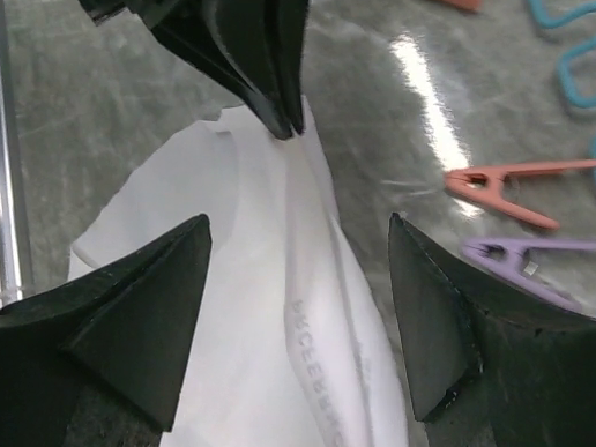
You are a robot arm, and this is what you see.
To sit at the horizontal centre of the frame, the orange clip at x=492, y=177 should move left.
Given the location of the purple clip at x=507, y=266, the move that brings the orange clip at x=492, y=177 there in camera terms is 0.003 m right, 0.043 m down and 0.010 m back.
